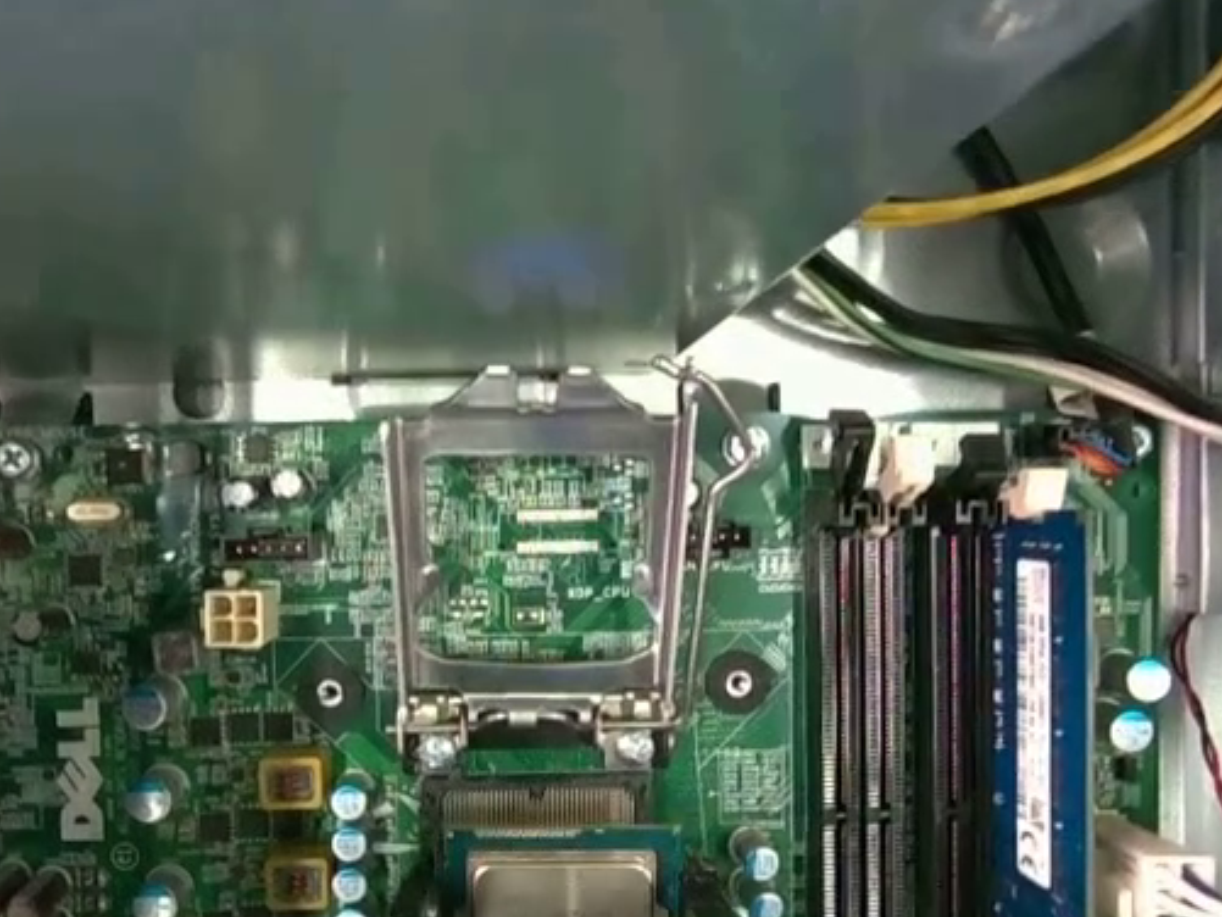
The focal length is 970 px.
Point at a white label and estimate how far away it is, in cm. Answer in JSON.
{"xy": [1035, 688], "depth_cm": 15.8}
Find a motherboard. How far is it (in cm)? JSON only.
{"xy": [184, 776], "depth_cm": 17.7}
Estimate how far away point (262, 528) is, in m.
0.174
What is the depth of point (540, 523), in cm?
17.7
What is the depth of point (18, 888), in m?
0.171
